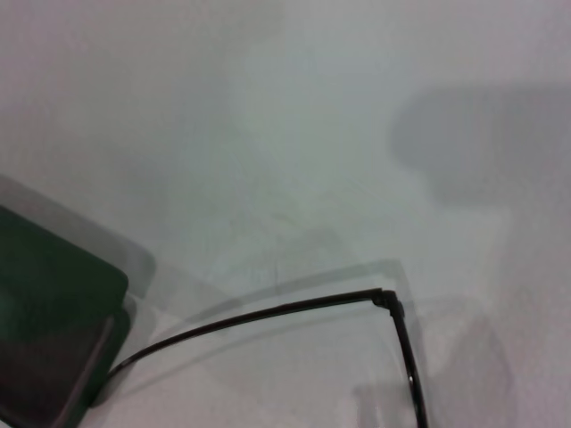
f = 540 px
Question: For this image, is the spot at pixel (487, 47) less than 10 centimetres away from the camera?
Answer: no

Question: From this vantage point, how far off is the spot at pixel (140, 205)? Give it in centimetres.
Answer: The camera is 28.1 centimetres from the spot at pixel (140, 205).

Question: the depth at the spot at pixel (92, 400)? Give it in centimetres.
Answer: Roughly 25.8 centimetres.

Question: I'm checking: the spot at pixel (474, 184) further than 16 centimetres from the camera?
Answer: yes

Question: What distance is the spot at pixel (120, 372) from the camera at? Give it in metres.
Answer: The spot at pixel (120, 372) sits about 0.262 metres away.

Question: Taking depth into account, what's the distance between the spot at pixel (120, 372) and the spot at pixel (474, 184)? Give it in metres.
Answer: Straight line: 0.190 metres.

